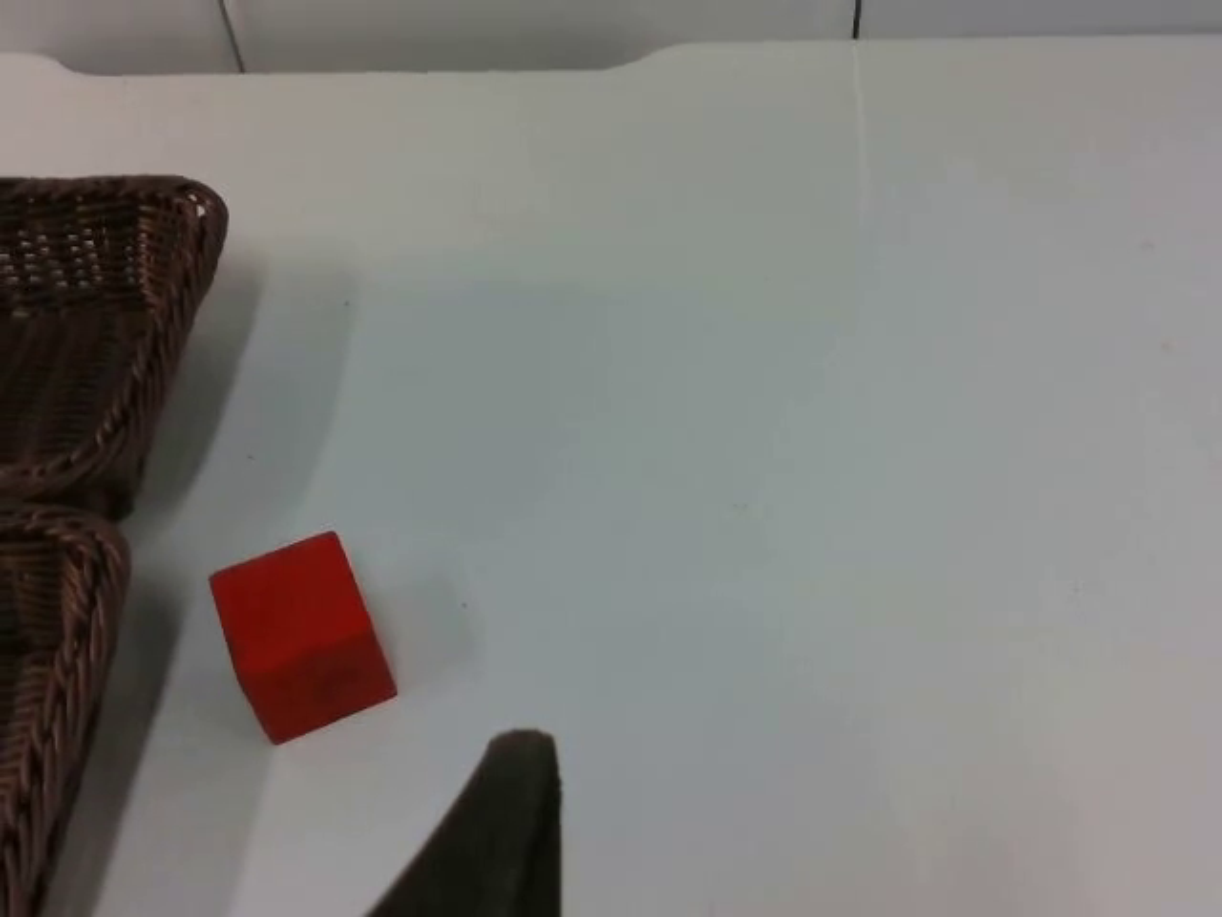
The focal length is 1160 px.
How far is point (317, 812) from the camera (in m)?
0.412
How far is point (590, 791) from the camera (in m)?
0.410
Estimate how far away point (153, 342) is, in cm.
47.8
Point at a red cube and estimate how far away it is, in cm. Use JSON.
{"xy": [308, 658], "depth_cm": 39.9}
